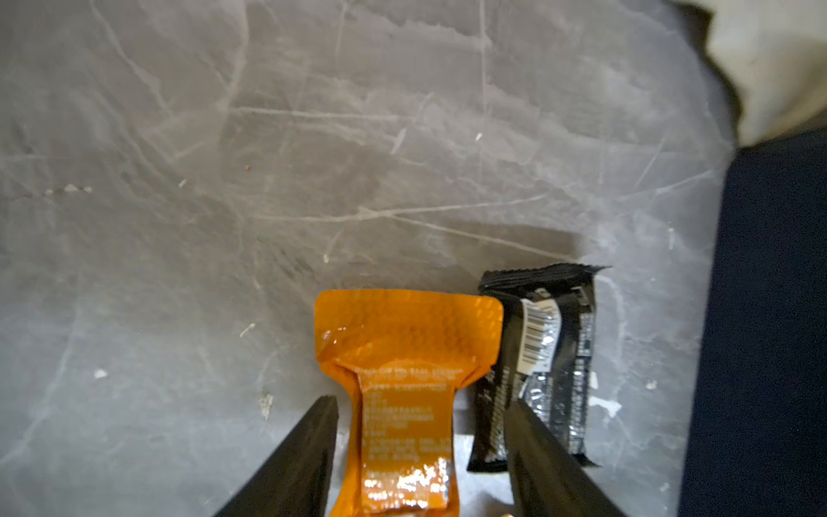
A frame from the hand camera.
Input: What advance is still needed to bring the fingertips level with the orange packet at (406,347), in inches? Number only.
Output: 0.7
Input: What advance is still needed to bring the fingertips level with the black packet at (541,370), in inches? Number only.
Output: 0.5
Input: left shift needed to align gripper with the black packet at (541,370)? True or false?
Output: false
